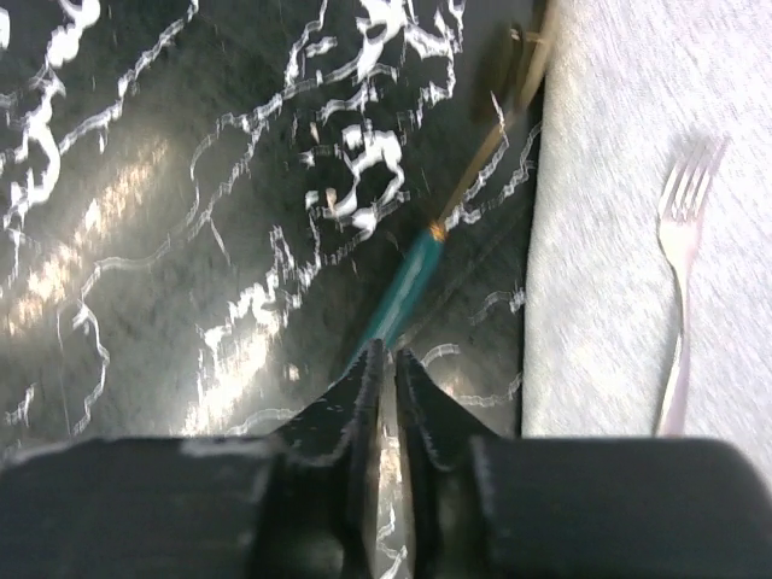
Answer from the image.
In the left-right direction, how far is the teal handle at column 403, row 294 from the fingers? Answer: Right by 0.8 centimetres
In the left-right direction, how far is the cloth at column 653, row 75 from the fingers? Answer: Right by 11.6 centimetres
In the left-right direction, how far is the fork at column 682, row 202 from the fingers? Answer: Right by 13.8 centimetres
Would moving the gripper 8.7 centimetres in its pointing direction leave it still before the cloth at column 653, row 75? Answer: Yes
